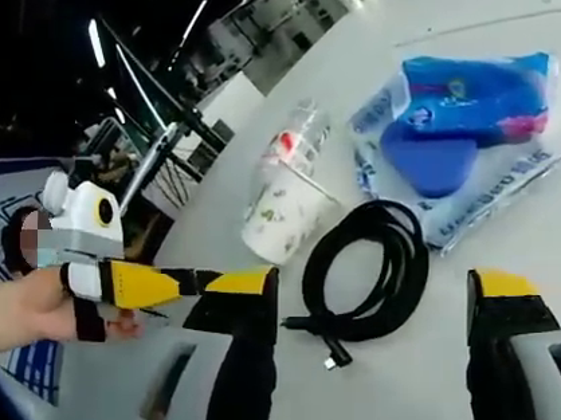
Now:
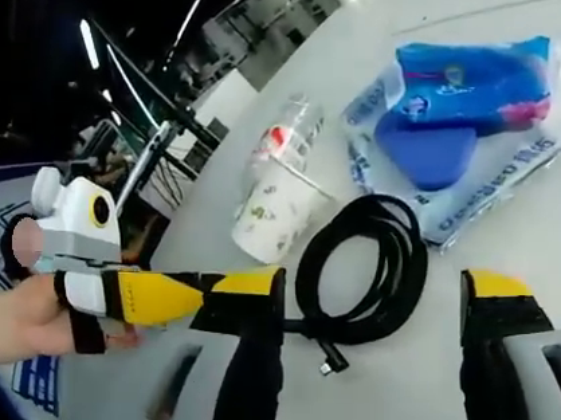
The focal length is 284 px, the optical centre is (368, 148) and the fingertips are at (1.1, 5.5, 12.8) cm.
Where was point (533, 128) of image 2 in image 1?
[531, 140]
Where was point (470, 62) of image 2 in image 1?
[472, 76]
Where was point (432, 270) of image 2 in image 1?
[433, 272]
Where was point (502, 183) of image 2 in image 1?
[500, 192]
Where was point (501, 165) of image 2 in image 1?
[499, 176]
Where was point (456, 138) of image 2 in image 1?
[458, 149]
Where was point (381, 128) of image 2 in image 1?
[387, 137]
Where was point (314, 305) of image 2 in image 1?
[320, 303]
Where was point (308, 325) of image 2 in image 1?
[314, 322]
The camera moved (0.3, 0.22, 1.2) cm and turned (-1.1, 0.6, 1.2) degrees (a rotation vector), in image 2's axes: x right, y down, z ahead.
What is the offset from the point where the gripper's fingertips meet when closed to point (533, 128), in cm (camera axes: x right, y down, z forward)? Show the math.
Same point in image 1: (531, 140)
Lens distortion: too large to triangulate
Depth ≈ 17.1 cm
Right of the camera ≈ 11.3 cm
Down from the camera ≈ -1.4 cm
Offset = (right, down, depth) - fingertips = (11.3, -1.4, 17.1) - (1.1, 5.5, 12.8) = (10.2, -6.9, 4.3) cm
Would closing now pinch that exact spot? no
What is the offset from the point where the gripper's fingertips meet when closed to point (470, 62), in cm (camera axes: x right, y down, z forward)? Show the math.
Same point in image 1: (472, 76)
Lens distortion: small
With the camera's turn undone = (472, 76) rotated by (1.1, -0.6, -1.2) degrees = (468, 68)
Shift in y = 68 - 62 = 6 px, too small to triangulate
Depth ≈ 21.3 cm
Right of the camera ≈ 8.3 cm
Down from the camera ≈ -7.0 cm
Offset = (right, down, depth) - fingertips = (8.3, -7.0, 21.3) - (1.1, 5.5, 12.8) = (7.2, -12.5, 8.5) cm
Would closing now pinch that exact spot? no
